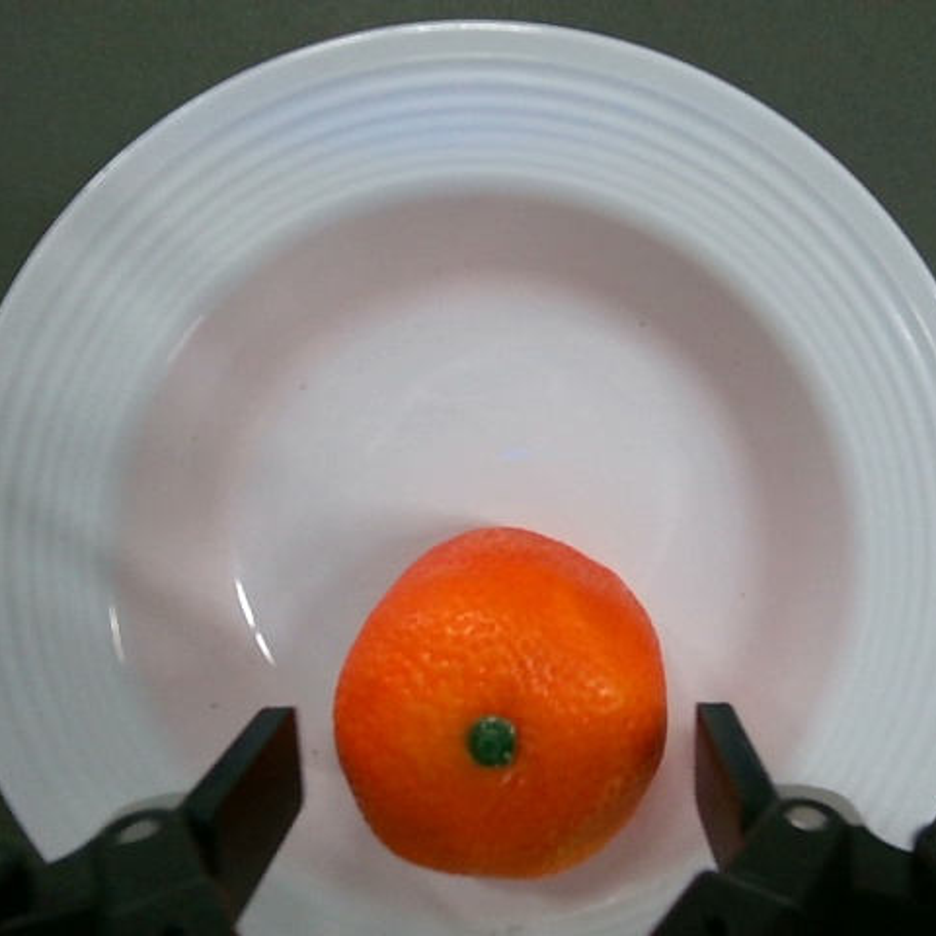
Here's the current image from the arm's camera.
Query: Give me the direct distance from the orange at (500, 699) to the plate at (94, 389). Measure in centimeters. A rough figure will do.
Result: 10
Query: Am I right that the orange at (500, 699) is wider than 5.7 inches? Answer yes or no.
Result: No
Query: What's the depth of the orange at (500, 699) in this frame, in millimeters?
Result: 132
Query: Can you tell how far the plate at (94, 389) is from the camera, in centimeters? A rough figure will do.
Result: 15
